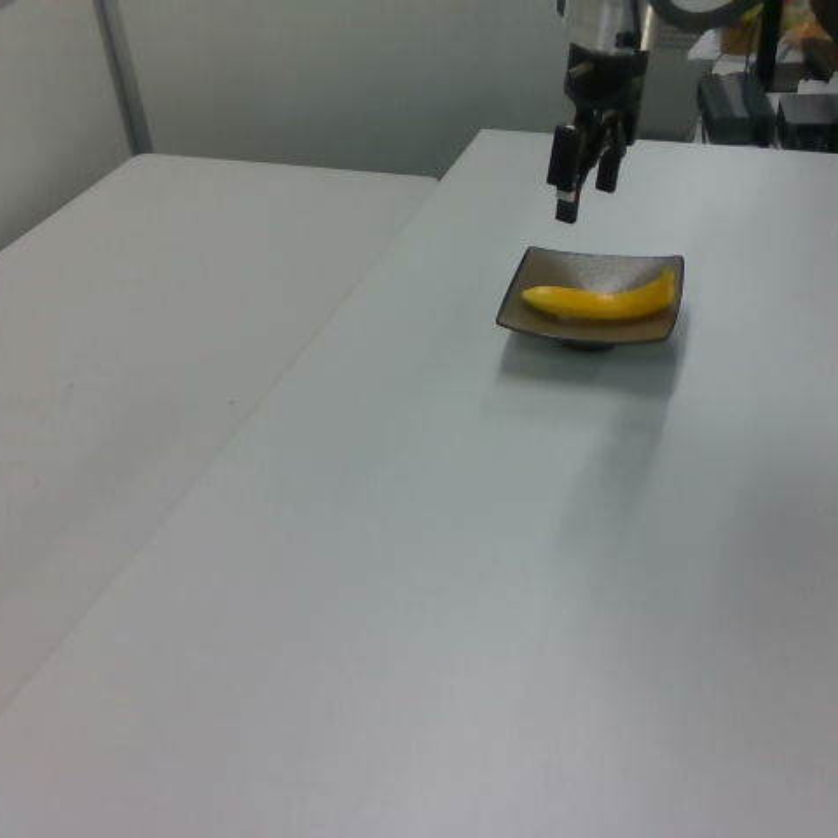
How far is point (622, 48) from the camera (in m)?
0.973
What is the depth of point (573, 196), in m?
1.060
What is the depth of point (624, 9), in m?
0.952
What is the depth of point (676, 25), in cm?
87.5
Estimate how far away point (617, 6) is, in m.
0.950
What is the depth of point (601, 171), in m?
1.136
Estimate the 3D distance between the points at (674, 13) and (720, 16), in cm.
3.6
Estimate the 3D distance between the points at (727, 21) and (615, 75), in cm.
15.3
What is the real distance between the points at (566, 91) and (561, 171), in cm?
7.6
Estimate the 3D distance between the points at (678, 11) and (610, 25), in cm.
11.7
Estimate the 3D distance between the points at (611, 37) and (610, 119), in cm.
10.2
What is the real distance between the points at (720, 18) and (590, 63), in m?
0.177
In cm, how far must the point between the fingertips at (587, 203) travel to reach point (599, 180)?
4.4
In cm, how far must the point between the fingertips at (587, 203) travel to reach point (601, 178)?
4.5
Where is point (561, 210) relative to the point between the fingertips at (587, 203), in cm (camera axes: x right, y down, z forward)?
-3.3, 1.6, -4.3
